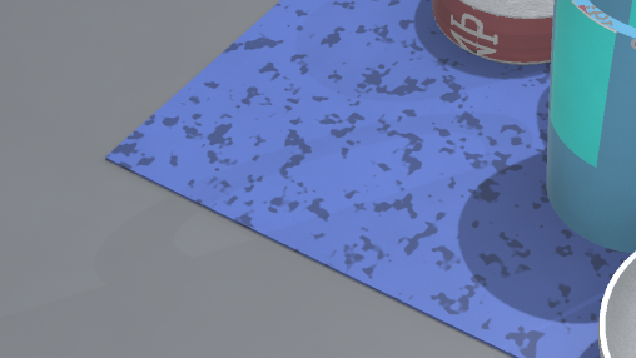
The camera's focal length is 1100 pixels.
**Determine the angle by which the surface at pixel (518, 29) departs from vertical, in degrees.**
0°

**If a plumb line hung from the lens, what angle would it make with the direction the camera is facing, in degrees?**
44°

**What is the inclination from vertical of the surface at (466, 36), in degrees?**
0°

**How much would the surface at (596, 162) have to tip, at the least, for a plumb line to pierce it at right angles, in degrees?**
86°

